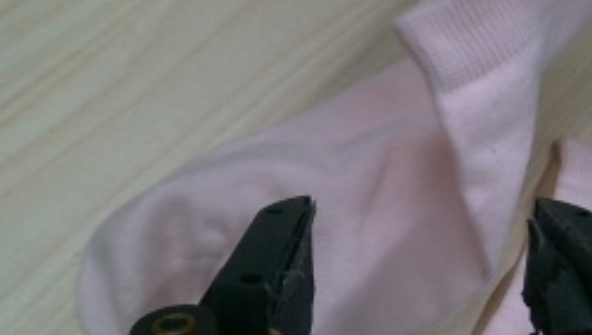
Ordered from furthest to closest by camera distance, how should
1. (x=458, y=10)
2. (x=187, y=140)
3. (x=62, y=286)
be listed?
(x=187, y=140) → (x=62, y=286) → (x=458, y=10)

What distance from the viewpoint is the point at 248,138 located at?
0.161m

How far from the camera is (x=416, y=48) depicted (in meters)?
0.102

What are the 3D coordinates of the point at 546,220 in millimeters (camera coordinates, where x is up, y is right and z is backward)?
(-10, 46, -88)

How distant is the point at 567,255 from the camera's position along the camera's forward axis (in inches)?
3.14

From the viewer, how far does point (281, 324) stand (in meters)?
0.073

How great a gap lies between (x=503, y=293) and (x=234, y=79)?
0.107 metres

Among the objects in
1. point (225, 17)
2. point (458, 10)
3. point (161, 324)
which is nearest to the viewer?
point (161, 324)

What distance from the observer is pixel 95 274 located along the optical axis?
140mm

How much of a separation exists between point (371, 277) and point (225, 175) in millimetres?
48

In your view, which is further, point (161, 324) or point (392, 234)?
point (392, 234)

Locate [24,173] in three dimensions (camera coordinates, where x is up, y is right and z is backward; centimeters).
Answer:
(-0.2, -7.3, -15.3)

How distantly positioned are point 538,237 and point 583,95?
116 mm

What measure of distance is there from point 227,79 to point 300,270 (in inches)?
3.88

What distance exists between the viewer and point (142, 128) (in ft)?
0.529

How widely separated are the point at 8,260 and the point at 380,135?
0.107 m

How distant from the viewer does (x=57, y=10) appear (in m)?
0.179

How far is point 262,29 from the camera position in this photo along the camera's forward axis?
0.181 meters

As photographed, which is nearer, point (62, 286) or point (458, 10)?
point (458, 10)

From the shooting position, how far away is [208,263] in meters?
0.125

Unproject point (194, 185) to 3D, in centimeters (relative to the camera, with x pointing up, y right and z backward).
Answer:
(-0.5, -2.5, -13.4)

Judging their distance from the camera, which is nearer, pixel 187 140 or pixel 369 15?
pixel 187 140
